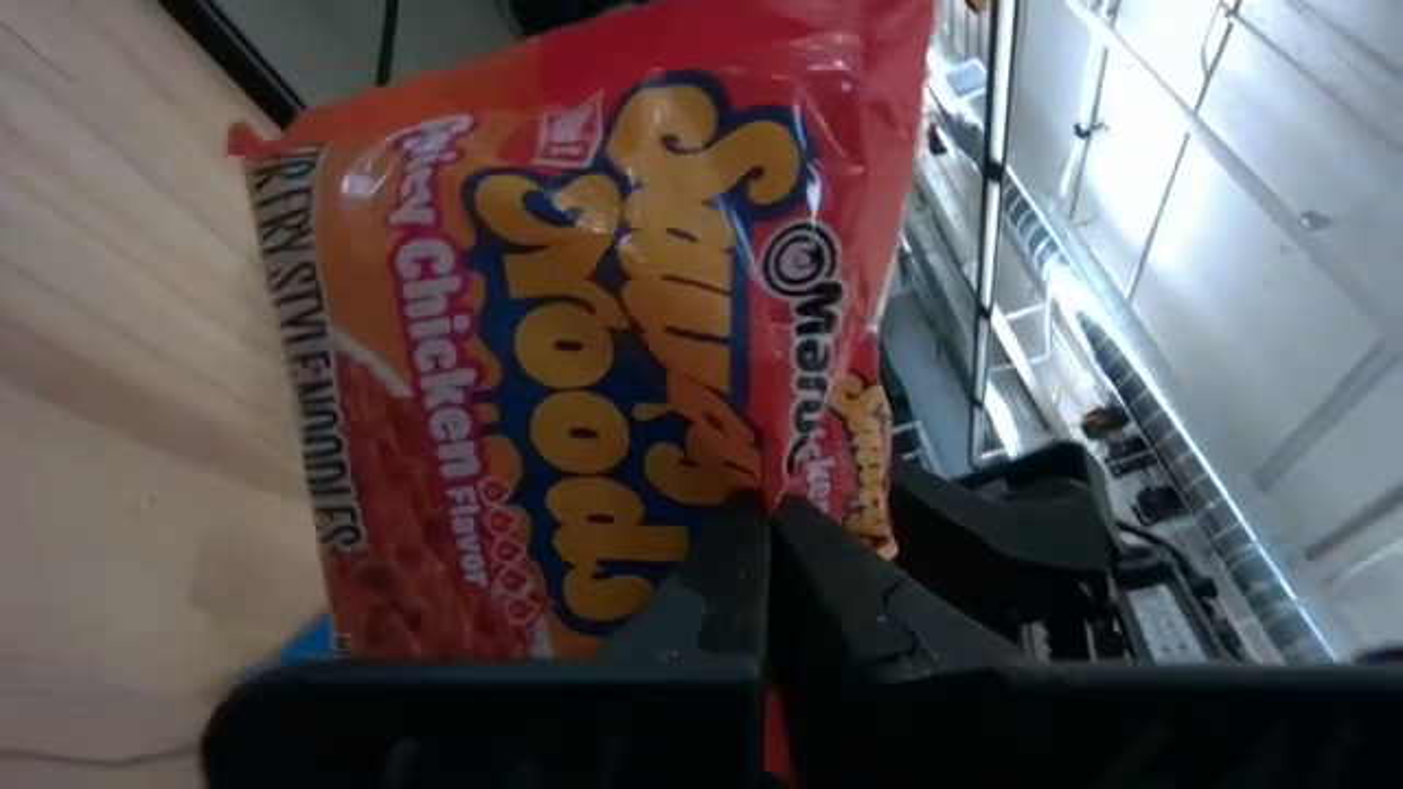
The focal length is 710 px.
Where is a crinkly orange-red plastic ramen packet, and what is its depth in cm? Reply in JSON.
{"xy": [577, 226], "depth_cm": 10.3}
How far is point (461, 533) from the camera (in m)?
0.116
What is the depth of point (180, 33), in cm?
42.5
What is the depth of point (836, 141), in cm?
10.3
